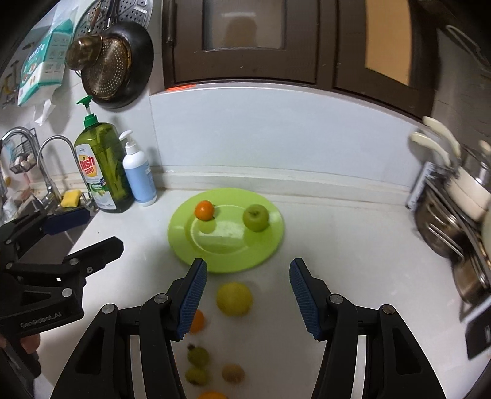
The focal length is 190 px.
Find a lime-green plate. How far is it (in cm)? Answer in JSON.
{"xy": [181, 242], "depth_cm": 32.4}
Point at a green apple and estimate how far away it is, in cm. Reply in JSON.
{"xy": [256, 217], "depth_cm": 33.3}
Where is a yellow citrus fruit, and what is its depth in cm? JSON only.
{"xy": [234, 298], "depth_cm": 22.1}
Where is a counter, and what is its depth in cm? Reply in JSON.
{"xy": [353, 245], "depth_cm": 33.8}
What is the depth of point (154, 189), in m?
0.418
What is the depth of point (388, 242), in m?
0.340
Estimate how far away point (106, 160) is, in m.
0.314
